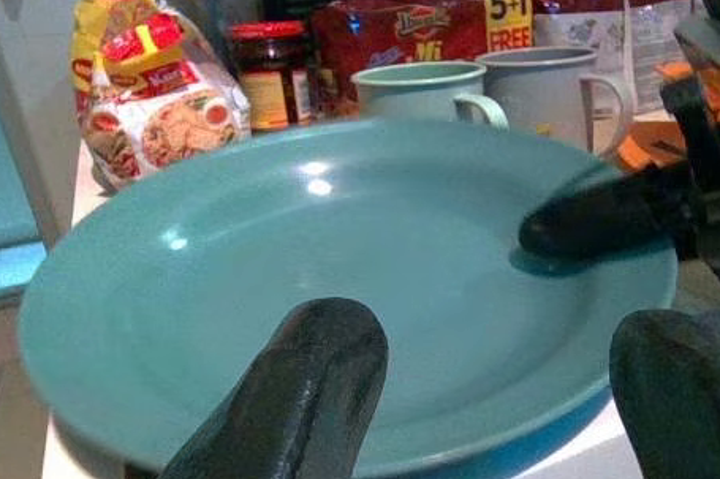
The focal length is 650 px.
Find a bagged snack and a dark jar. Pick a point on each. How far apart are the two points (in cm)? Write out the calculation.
Bagged snack: at (469, 19), depth ≈ 51.4 cm
Dark jar: at (271, 51), depth ≈ 50.7 cm
Offset in the image plane ≈ 15.8 cm
Depth offset = 51.4 − 50.7 = 0.7 cm
Distance = √(offset in the image plane² + depth offset²) = √(15.8² + 0.7²) = 15.8 cm
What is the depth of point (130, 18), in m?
0.42
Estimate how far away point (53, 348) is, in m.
0.20
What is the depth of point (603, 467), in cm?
19.6
